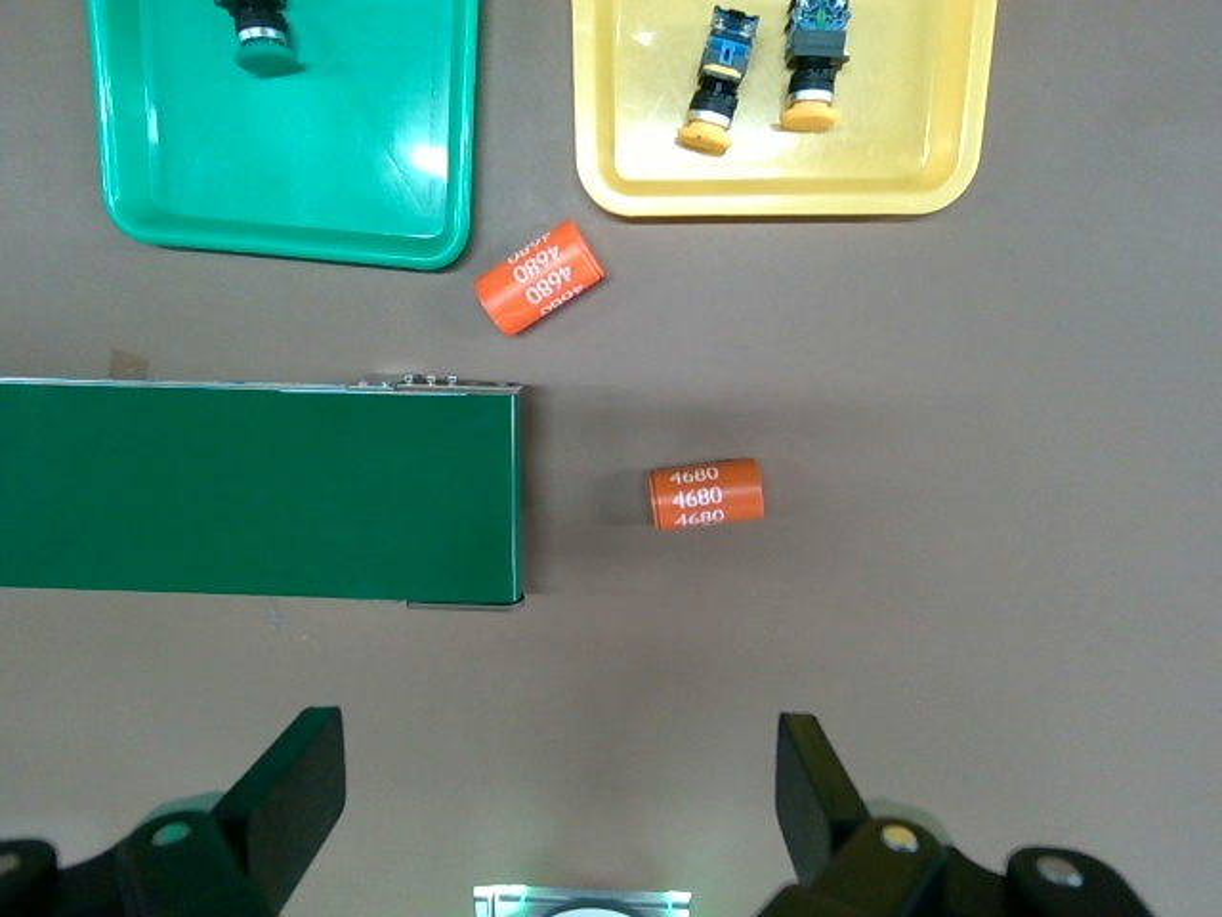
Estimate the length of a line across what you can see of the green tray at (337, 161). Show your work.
Physical span ≈ 25.2 cm
Opposite edges: (98, 134), (472, 134)
Span in the image = 472 - 98 = 374 px
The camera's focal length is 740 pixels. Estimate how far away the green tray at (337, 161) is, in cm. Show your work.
Distance from the camera = focal length * physical span / span in the image = 740 * 25.2 / 374 = 49.9 cm
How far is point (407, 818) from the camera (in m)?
0.65
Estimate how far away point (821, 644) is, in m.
0.60
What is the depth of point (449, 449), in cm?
49.7
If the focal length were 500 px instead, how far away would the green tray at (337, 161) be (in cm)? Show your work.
Distance from the camera = focal length * physical span / span in the image = 500 * 25.2 / 374 = 33.7 cm
